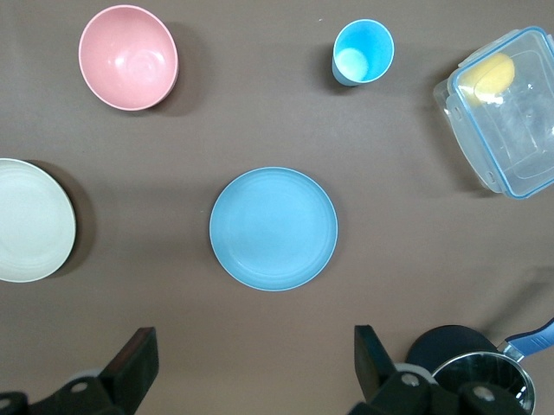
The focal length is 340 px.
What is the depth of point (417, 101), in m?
0.51
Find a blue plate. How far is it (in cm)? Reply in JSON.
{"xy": [273, 228], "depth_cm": 54.1}
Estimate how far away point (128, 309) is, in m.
0.57
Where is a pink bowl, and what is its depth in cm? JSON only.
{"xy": [127, 51], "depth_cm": 48.8}
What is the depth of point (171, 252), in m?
0.55
